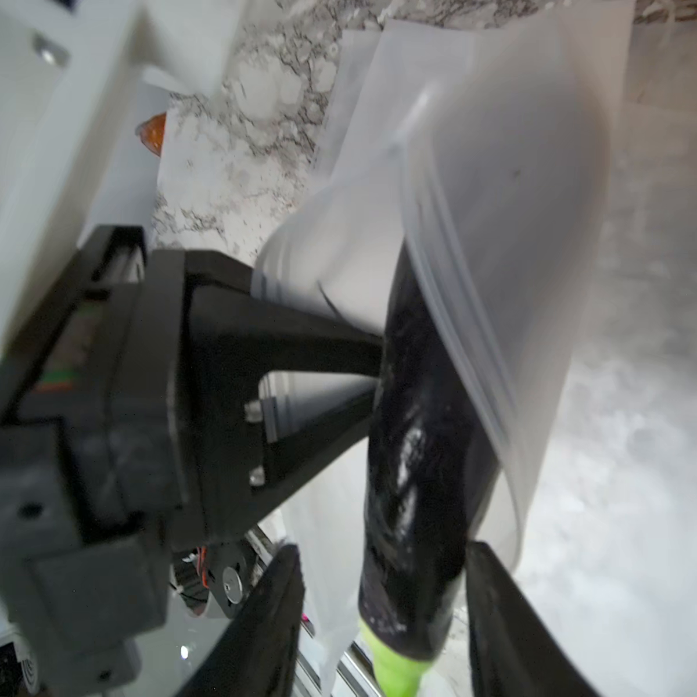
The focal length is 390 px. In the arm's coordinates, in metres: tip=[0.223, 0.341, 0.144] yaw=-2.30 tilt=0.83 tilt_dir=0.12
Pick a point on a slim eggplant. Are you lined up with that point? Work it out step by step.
Slim eggplant: at (433, 463)
Where the gripper would land if lowered straight down: (541, 465)
Error right in the picture: about 0.019 m, ignoring height (the point only appears left of the landing spot because of the viewpoint)
Error up in the picture: about 0.027 m
Picture right, in the arm's axes = (cos(yaw), sin(yaw)) = (cos(-2.30), sin(-2.30)) = (-0.666, -0.746)
Picture up, in the arm's axes = (-sin(yaw), cos(yaw)) = (0.746, -0.666)
Move = error right * picture right + error up * picture up = 0.019 * (-0.666, -0.746) + 0.027 * (0.746, -0.666) = (0.007, -0.032) m
Target = tip + move = (0.223, 0.341) + (0.007, -0.032) = (0.230, 0.309) m
Distance to move = sqrt(0.007^2 + (-0.032)^2) = 0.033 m
Lined up (within 0.02 m)? 0.033 >= 0.02, so no
